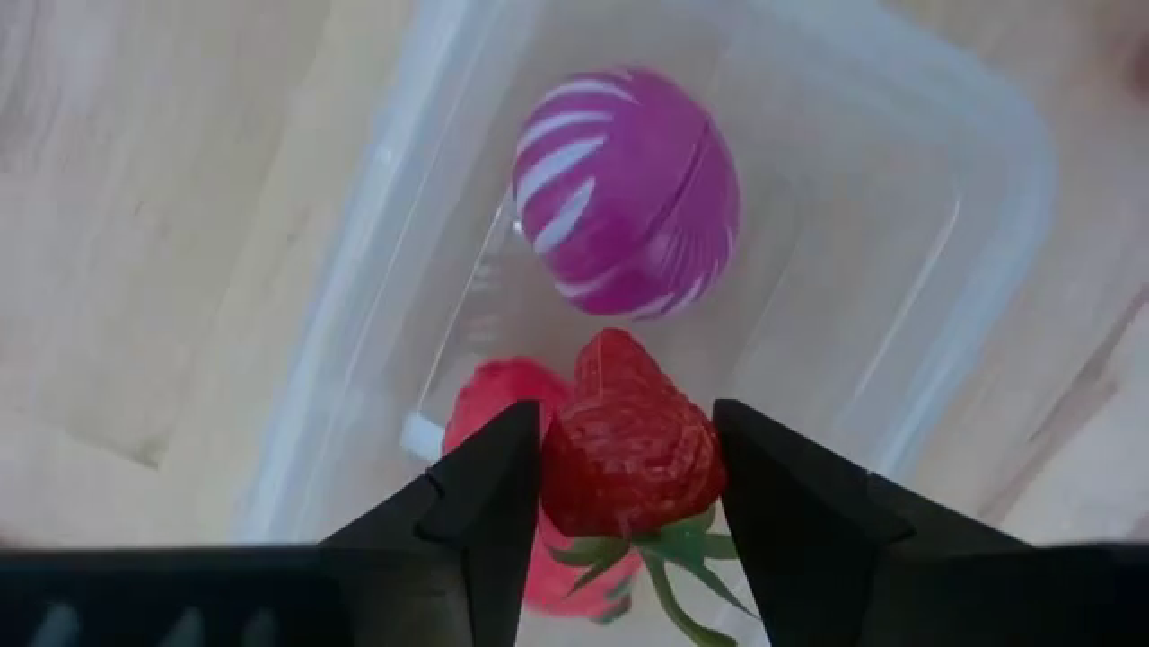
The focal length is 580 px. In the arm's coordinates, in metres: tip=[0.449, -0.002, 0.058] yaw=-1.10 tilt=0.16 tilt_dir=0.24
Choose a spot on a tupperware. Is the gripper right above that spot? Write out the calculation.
Tupperware: pixel (934, 270)
Spot straight below the gripper: (633, 430)
Error right in the picture ≈ 0.092 m
Error up in the picture ≈ 0.025 m
Picture right, in the arm's axes = (cos(yaw), sin(yaw)) = (cos(-1.10), sin(-1.10)) = (0.454, -0.891)
Picture up, in the arm's axes = (-sin(yaw), cos(yaw)) = (0.891, 0.454)
Move = error right × picture right + error up × picture up = 0.092 × (0.454, -0.891) + 0.025 × (0.891, 0.454) = (0.064, -0.071) m
New position = tip + move = (0.449, -0.002) + (0.064, -0.071) = (0.513, -0.073) m
Length of the move = √(0.064² + (-0.071)²) = 0.096 m
Lined up (within 0.02 m)? 0.096 ≥ 0.02, so no
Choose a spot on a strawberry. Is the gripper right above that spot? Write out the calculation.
Strawberry: pixel (632, 448)
Spot straight below the gripper: (633, 430)
Error right in the picture ≈ -0.002 m
Error up in the picture ≈ 0.004 m
Picture right, in the arm's axes = (cos(yaw), sin(yaw)) = (cos(-1.10), sin(-1.10)) = (0.454, -0.891)
Picture up, in the arm's axes = (-sin(yaw), cos(yaw)) = (0.891, 0.454)
Move = error right × picture right + error up × picture up = -0.002 × (0.454, -0.891) + 0.004 × (0.891, 0.454) = (0.003, 0.004) m
New position = tip + move = (0.449, -0.002) + (0.003, 0.004) = (0.452, 0.002) m
Length of the move = √(0.003² + 0.004²) = 0.005 m
Lined up (within 0.02 m)? 0.005 < 0.02, so yes
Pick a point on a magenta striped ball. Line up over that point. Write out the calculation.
Magenta striped ball: pixel (625, 191)
Spot straight below the gripper: (633, 430)
Error right in the picture ≈ 0.000 m
Error up in the picture ≈ 0.045 m
Picture right, in the arm's axes = (cos(yaw), sin(yaw)) = (cos(-1.10), sin(-1.10)) = (0.454, -0.891)
Picture up, in the arm's axes = (-sin(yaw), cos(yaw)) = (0.891, 0.454)
Move = error right × picture right + error up × picture up = 0.000 × (0.454, -0.891) + 0.045 × (0.891, 0.454) = (0.040, 0.020) m
New position = tip + move = (0.449, -0.002) + (0.040, 0.020) = (0.489, 0.018) m
Length of the move = √(0.040² + 0.020²) = 0.045 m
Lined up before the move (within 0.02 m)? 0.045 ≥ 0.02, so no
